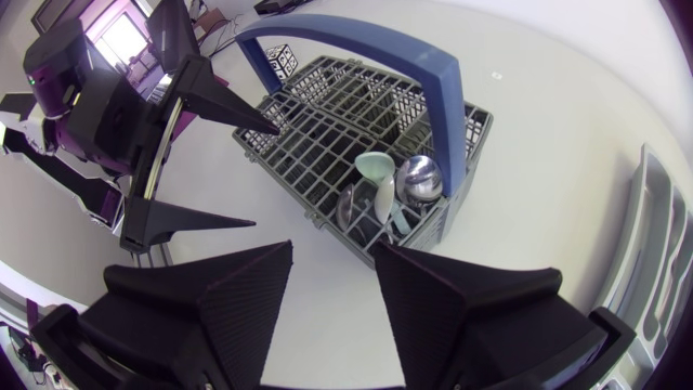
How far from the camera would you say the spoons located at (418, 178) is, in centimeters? 13.1 cm
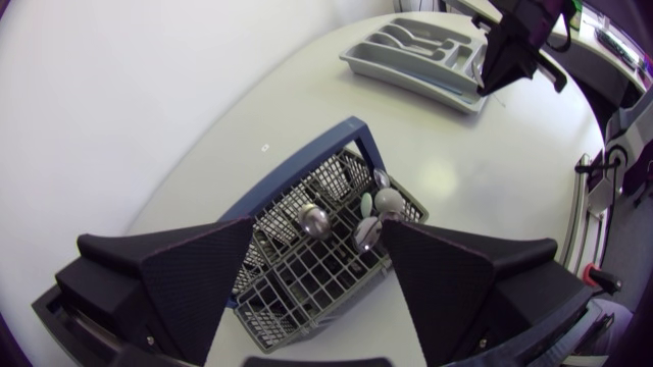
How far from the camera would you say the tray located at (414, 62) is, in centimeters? 46.3 cm
